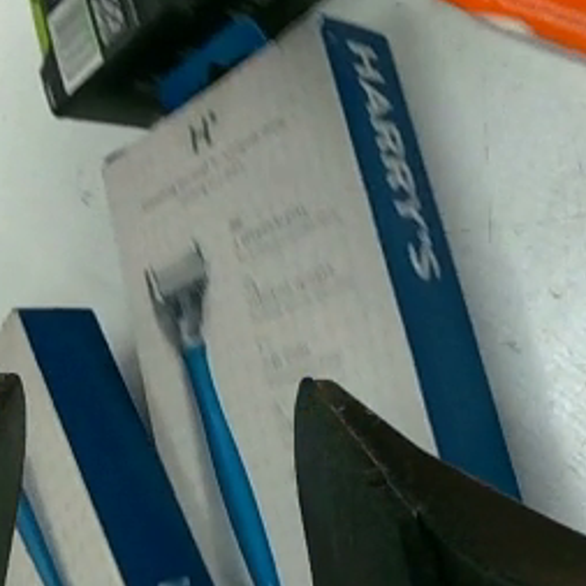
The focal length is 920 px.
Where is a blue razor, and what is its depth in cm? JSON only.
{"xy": [177, 283], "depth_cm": 29.5}
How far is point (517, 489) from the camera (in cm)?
24.6
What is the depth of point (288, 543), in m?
0.26
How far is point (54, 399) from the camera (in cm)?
28.2
